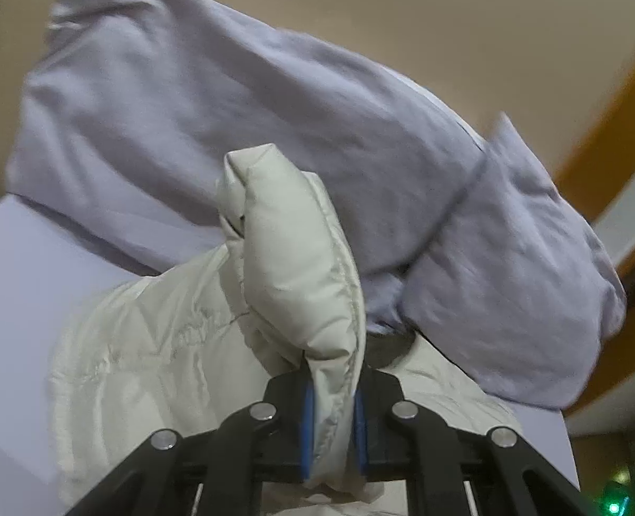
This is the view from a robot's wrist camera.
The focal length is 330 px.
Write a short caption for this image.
Gripper pinching off-white padded fabric
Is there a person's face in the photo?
No, there is no face in view.
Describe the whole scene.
A black two-fingered gripper with blue inner pads is pinching a fold of an off-white, padded fabric item. The item lies on a pale lavender surface, with greyish-purple cushions or pillows behind it. A plain beige area, some brown and a small green light show around the edges.
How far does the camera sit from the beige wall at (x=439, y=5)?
11.9 inches
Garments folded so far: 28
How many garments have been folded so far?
28 garments
